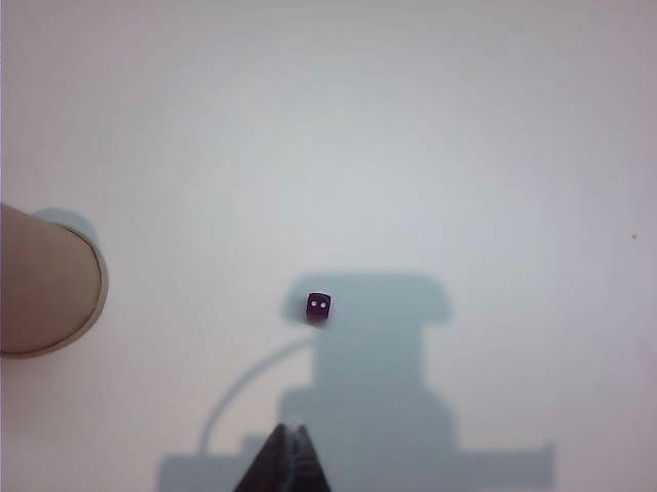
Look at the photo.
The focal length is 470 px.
**Question:** Which one is more distant from the lens: the point at (132, 401) or the point at (383, 33)?
**Answer:** The point at (383, 33).

**Question:** Need depth of the purple die near (319, 305) from the camera. Measure in m.
**Answer:** About 0.244m.

**Question:** How far does the camera sit from the point at (389, 467) (m)?
**Answer:** About 0.235m.

**Question:** how far apart the point at (389, 467) and the purple die near (319, 305)
Measure in m.
**Answer:** About 0.088m.

**Question:** Does the point at (272, 116) appear deeper in the image than the point at (443, 440)?
**Answer:** Yes.

**Question:** Work out how far the point at (603, 242) is from the camera's viewpoint. Measure in m.
**Answer:** About 0.272m.

**Question:** How much is the distance from the point at (272, 116) to the point at (186, 398) (m)?
**Answer:** About 0.170m.

**Question:** What depth would a depth sensor at the camera report for the point at (186, 398) (m)?
**Answer:** About 0.241m.

